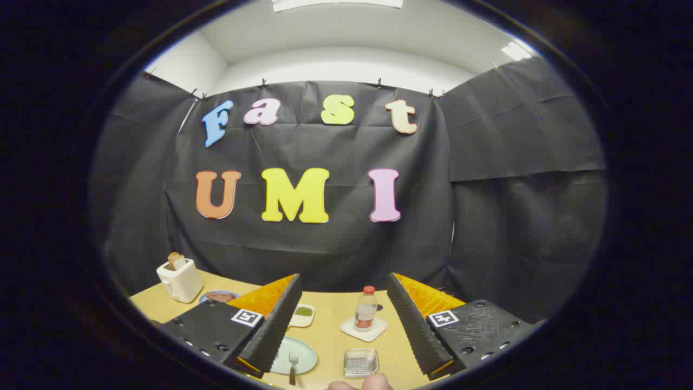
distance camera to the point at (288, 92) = 33.8 inches
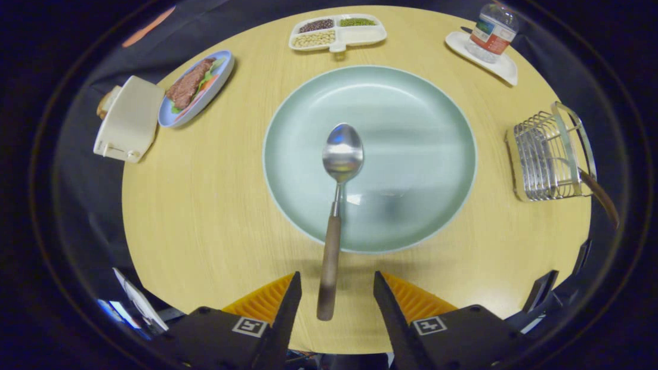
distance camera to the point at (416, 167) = 6.7 inches
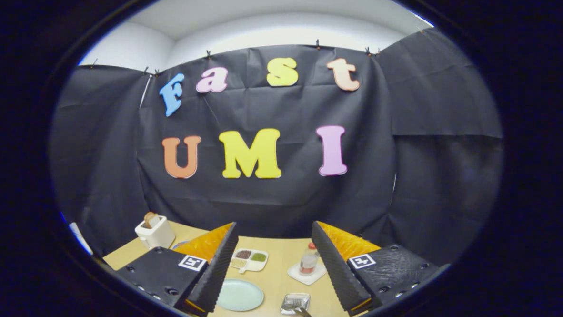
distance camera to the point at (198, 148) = 32.4 inches
